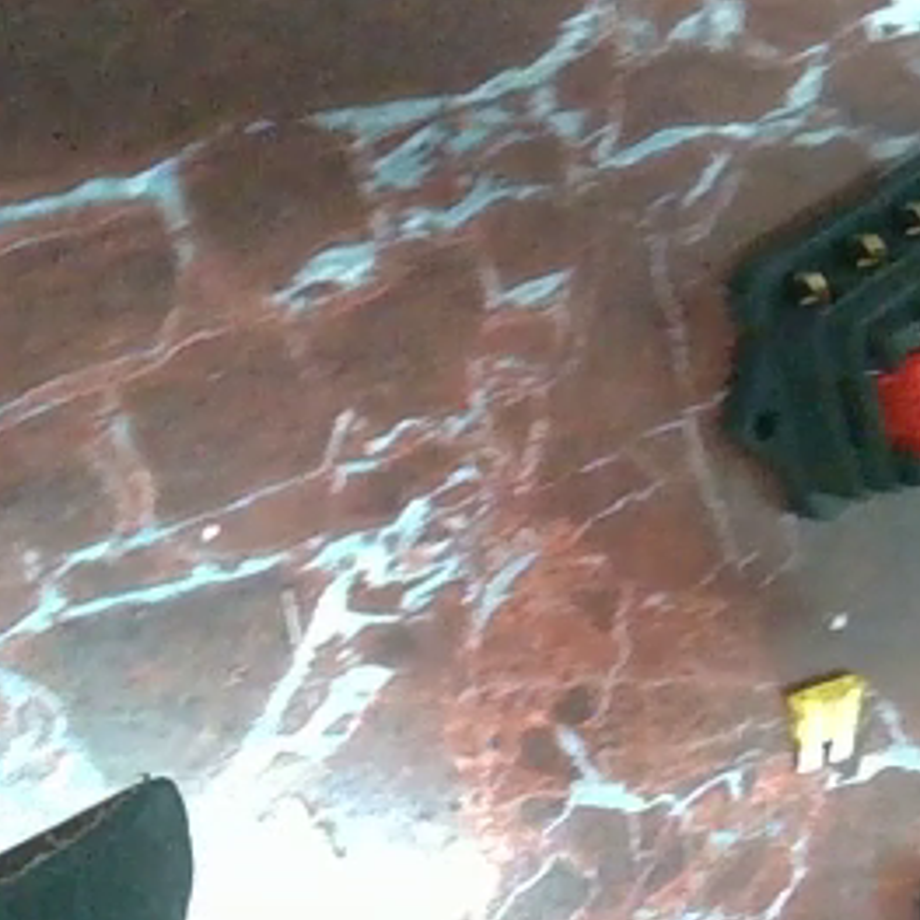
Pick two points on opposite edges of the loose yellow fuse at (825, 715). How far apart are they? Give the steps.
True size ≈ 2.1 cm
Edges: (825, 676), (825, 771)
Size in pixels = 771 − 676 = 95 px
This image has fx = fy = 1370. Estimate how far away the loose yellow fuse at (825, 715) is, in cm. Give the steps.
Distance = focal length × true size ÷ size in pixels = 1370 × 2.1 ÷ 95 = 30.3 cm
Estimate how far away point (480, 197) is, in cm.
21.2
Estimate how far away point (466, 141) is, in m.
0.209
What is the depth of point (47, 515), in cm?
18.5
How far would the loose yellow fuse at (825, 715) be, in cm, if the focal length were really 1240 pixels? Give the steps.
Distance = focal length × true size ÷ size in pixels = 1240 × 2.1 ÷ 95 = 27.4 cm
